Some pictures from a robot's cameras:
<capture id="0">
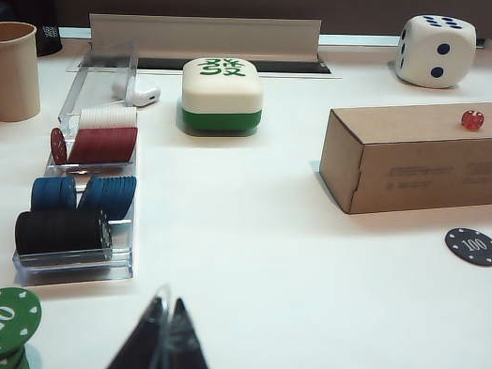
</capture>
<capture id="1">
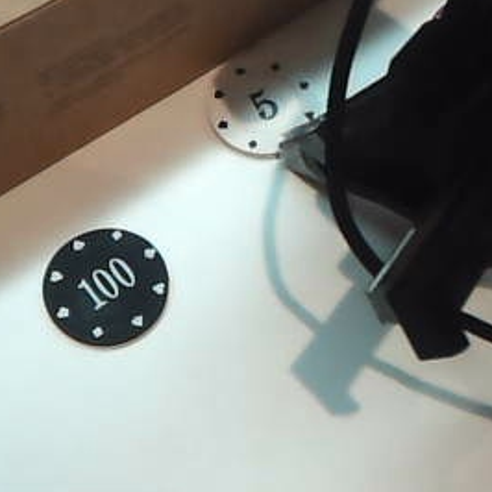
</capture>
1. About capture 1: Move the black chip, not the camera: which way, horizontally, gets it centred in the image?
right
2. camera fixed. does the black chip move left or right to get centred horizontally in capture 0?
left
